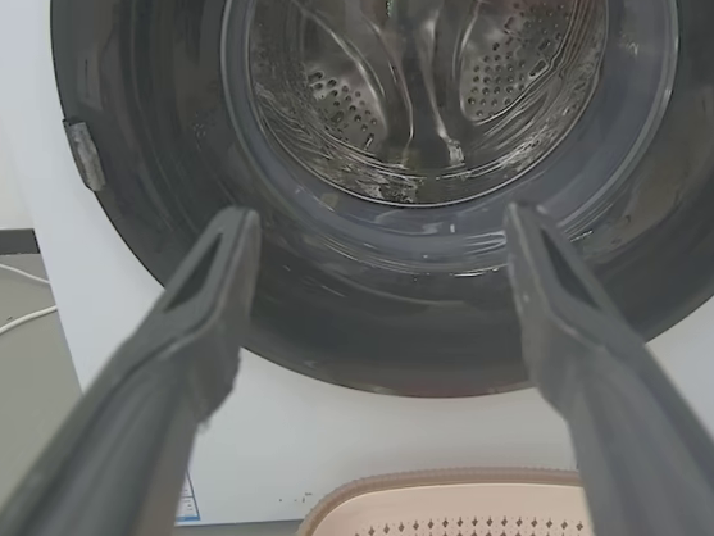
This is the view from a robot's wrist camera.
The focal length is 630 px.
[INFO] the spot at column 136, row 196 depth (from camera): 429 millimetres.
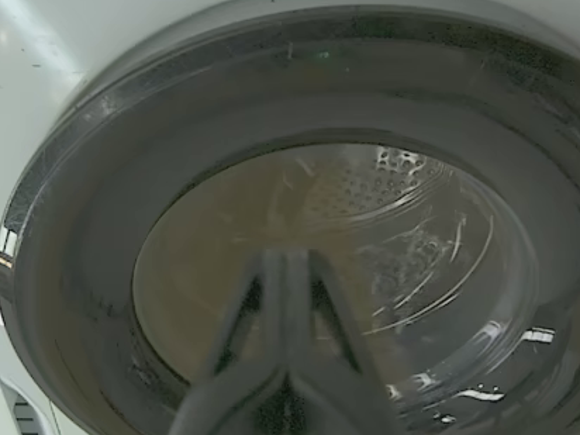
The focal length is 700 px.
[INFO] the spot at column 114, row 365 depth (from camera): 546 millimetres.
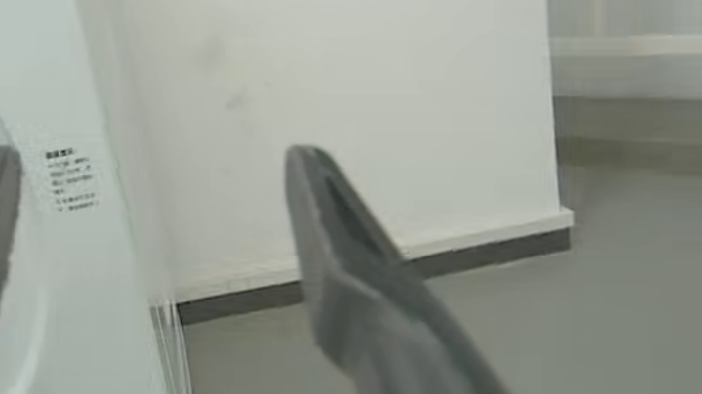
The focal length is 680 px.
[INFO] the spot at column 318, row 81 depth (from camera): 1095 millimetres.
